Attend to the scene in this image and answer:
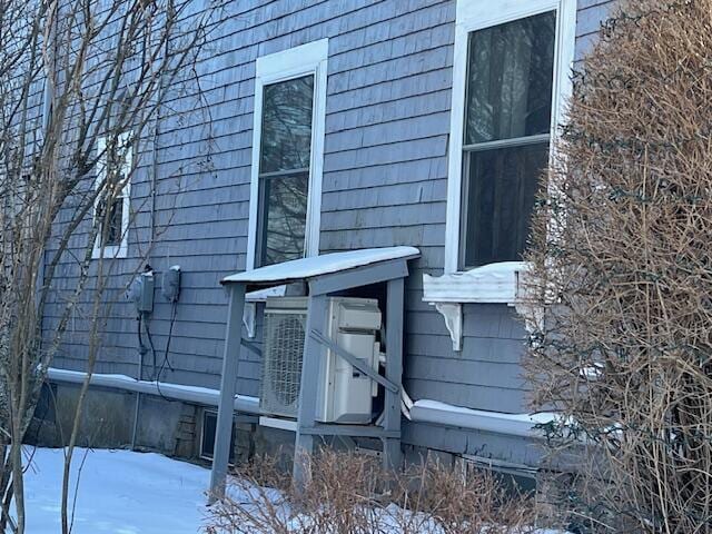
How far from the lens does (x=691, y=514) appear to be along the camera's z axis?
13.3ft

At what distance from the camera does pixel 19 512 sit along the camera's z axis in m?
4.90

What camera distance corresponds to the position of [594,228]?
14.2ft

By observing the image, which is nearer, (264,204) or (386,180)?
(386,180)

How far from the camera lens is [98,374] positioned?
12.5 metres

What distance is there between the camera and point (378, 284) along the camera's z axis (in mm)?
8117

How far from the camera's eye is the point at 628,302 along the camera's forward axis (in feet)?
13.9

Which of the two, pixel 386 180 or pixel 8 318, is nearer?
pixel 8 318

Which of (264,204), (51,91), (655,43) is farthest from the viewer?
(264,204)

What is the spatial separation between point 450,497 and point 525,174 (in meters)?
3.31

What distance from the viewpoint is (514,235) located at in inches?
282

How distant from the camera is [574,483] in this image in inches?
181

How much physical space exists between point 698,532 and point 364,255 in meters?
3.97

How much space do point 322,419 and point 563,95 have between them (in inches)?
108

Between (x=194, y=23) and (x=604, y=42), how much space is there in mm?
6137

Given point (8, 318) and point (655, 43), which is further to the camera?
point (8, 318)

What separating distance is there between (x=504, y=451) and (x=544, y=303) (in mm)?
2684

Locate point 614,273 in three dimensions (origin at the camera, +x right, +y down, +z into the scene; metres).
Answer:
(0.99, 0.02, 4.21)

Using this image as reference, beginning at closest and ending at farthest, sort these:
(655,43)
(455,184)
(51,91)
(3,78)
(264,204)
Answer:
(655,43) → (51,91) → (3,78) → (455,184) → (264,204)

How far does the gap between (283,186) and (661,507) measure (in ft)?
19.8

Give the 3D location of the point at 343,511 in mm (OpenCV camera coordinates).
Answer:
(-50, 954, 4316)

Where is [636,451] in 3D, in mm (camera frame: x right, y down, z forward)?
(1071, 702, 4211)

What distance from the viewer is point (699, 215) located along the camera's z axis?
4008mm
